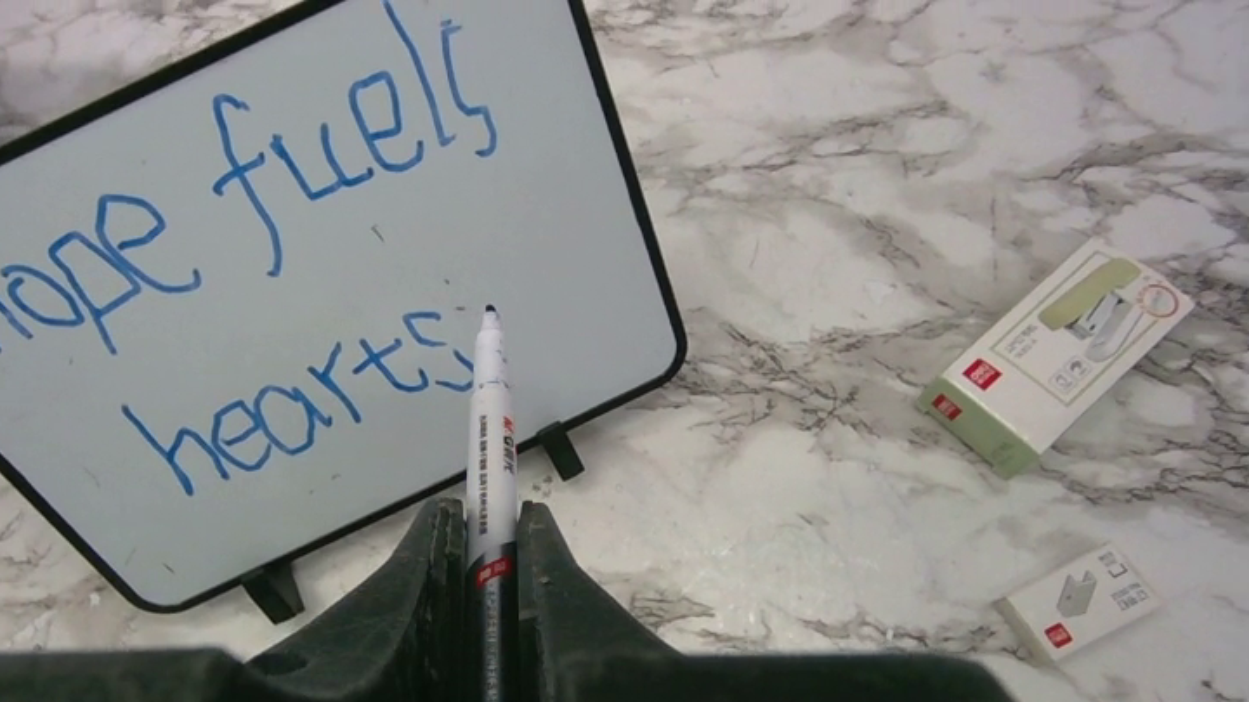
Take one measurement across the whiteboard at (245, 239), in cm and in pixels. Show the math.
Real size ≈ 20.6 cm
Endpoints: (165, 70), (376, 516)
Apparent size = √((376 - 165)² + (516 - 70)²) = 493 px
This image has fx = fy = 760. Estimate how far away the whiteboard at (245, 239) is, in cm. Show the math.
Distance from the camera = focal length × real size / apparent size = 760 × 20.6 / 493 = 31.8 cm
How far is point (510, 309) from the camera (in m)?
0.33
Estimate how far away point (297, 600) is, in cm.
37.6
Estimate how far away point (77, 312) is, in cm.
29.4
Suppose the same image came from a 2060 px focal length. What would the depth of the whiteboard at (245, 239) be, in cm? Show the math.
Distance from the camera = focal length × real size / apparent size = 2060 × 20.6 / 493 = 86.1 cm
